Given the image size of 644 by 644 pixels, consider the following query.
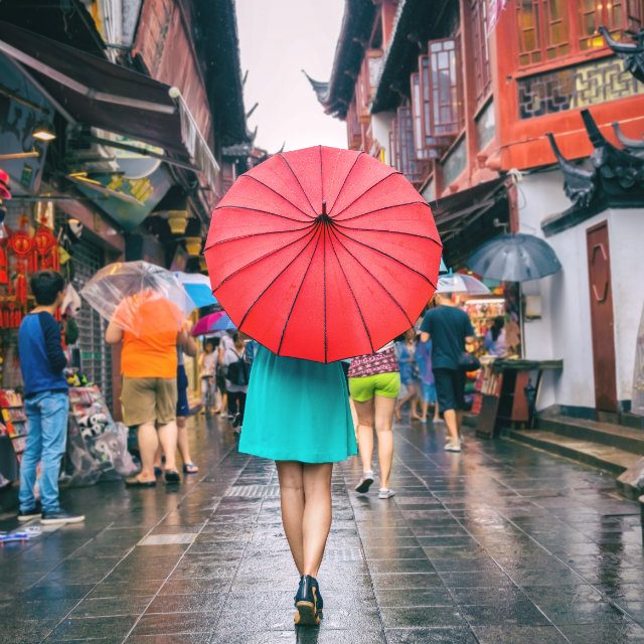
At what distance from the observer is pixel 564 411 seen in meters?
12.5

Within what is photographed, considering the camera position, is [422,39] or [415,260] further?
[422,39]

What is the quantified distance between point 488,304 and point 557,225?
8.01 metres

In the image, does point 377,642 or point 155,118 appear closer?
point 377,642

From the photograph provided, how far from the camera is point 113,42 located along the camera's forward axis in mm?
10719

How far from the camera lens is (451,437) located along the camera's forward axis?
1145 centimetres

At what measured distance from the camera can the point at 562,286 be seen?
42.1 ft

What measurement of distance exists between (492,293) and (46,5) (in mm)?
13226

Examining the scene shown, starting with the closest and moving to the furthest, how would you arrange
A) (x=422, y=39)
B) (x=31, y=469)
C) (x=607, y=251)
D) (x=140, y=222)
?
(x=31, y=469) → (x=607, y=251) → (x=140, y=222) → (x=422, y=39)

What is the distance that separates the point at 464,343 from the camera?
11125mm

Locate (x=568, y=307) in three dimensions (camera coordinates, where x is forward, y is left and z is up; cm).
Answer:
(1263, -353, 21)

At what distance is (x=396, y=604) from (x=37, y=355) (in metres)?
3.84

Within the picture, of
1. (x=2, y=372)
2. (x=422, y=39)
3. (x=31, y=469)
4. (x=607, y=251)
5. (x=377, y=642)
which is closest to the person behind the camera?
(x=377, y=642)

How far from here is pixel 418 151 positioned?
65.7 feet

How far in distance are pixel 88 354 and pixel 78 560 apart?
7.52 meters

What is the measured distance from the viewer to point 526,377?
1283 centimetres

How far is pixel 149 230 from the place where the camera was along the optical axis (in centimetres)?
1769

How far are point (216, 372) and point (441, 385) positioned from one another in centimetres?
761

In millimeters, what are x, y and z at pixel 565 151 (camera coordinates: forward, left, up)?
(12703, -3506, 2461)

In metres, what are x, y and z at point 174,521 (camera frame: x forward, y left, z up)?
(6.75, 1.13, -1.53)

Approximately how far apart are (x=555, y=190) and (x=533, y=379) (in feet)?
9.64

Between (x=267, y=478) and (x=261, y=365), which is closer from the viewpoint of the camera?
(x=261, y=365)

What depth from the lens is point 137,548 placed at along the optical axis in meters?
5.80
